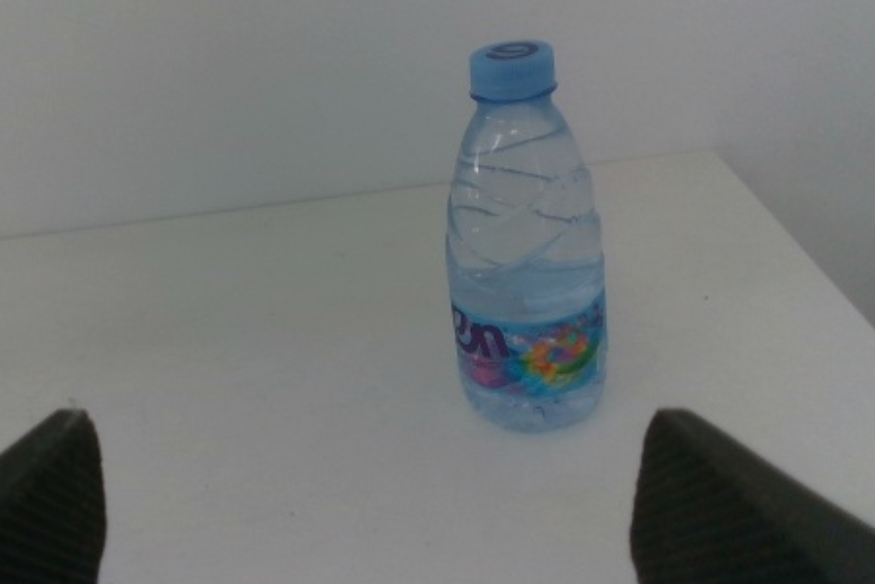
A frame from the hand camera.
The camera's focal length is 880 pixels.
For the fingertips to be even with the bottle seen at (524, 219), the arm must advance 211 millimetres.
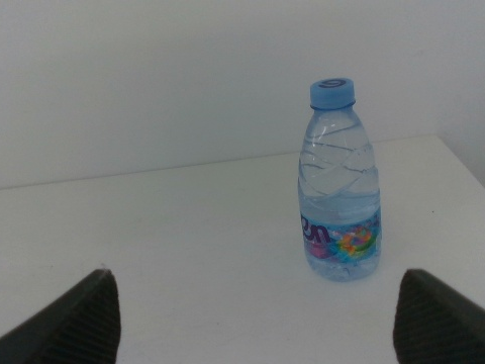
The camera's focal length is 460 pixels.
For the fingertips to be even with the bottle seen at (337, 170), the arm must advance 211 millimetres.
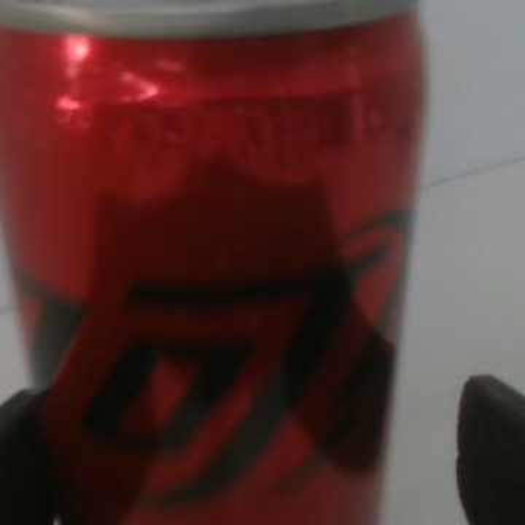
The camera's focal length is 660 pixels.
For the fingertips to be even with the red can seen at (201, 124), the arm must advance 188 millimetres.
